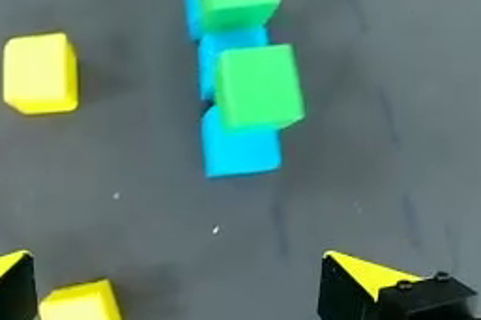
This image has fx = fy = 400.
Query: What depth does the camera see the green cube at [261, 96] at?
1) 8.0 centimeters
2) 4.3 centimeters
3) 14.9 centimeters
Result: 3
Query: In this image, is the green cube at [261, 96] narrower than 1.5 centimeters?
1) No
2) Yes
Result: 1
